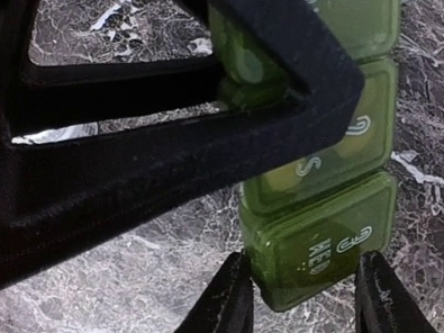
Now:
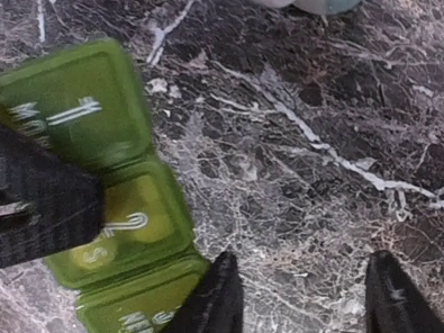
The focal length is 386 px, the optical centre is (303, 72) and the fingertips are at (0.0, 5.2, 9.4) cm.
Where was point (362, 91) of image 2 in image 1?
[411, 85]
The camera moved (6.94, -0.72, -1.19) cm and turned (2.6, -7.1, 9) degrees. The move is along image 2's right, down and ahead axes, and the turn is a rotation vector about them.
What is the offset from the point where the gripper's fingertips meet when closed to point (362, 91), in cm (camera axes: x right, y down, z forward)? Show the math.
Match in image 1: (411, 85)
Lens distortion: small
Without the rotation = (411, 85) rotated by (-2.6, 7.1, -9) degrees = (467, 82)
Shift in x = 467 - 362 = 105 px
Pixels from centre = 467 - 303 = 164 px
Depth = (focal length * move right - pixels from centre * move ahead) / shift = (386 * 6.94 - 164 * (-1.19)) / 105 = (2678.84 - (-195.16)) / 105 = 2874 / 105 = 27.4 cm
Right of the camera = (x - centre x) * depth / focal length = (362 - 303) * 27.4 / 386 = 4.2 cm
Down from the camera = (y - centre y) * depth / focal length = (91 - 72) * 27.4 / 386 = 1.3 cm
Offset = (right, down, depth) - fingertips = (4.2, 1.3, 27.4) - (0.0, 5.2, 9.4) = (4.2, -3.9, 18.0) cm
Between the fingers? no
